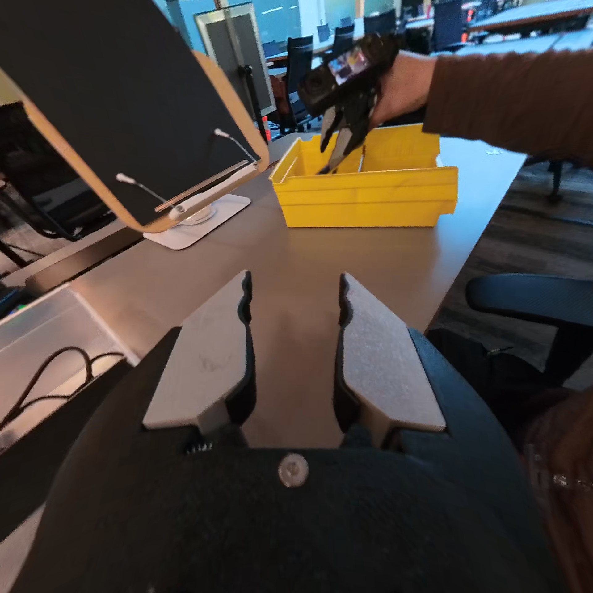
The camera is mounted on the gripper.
Out of the spot at pixel (431, 182) and the spot at pixel (152, 256), the one further from the camera is the spot at pixel (152, 256).
The 3D distance between the spot at pixel (547, 209) and the spot at pixel (174, 354) comes to 2288 mm.
The distance separating the spot at pixel (225, 114) and the spot at pixel (150, 448) is roughly 600 mm.
